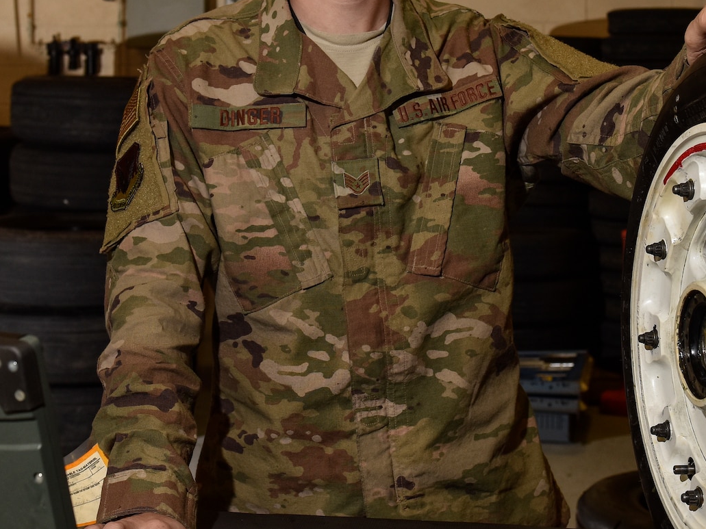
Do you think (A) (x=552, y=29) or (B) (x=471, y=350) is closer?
(B) (x=471, y=350)

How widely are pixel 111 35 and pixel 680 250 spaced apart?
4.83 m

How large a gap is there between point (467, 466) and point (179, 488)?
20.6 inches

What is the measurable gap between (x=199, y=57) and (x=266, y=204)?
23 cm

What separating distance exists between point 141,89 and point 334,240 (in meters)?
0.32

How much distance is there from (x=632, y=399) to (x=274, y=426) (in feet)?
1.94

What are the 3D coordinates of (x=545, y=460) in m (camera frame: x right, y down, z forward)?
(0.28, 0.28, 1.60)

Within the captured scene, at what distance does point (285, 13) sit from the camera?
60.6 inches

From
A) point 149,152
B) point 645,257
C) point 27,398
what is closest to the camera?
point 27,398

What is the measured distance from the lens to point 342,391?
1481 mm

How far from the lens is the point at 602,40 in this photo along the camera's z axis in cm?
412

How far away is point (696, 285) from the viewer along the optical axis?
35.6 inches

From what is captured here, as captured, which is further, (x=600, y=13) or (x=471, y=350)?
(x=600, y=13)

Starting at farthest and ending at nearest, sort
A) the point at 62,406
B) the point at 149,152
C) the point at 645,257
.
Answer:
the point at 62,406 > the point at 149,152 > the point at 645,257

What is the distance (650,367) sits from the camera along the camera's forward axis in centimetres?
103

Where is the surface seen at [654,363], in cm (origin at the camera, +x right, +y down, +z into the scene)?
(28, 9, 103)

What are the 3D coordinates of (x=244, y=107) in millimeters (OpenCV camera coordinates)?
(-142, -209, 1475)

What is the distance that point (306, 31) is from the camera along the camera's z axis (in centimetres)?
155

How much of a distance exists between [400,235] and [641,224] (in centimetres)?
52

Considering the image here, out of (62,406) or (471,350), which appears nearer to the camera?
(471,350)

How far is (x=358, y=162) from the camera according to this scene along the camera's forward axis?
147cm

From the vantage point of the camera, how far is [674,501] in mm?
950

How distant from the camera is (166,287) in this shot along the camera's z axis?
4.37 ft
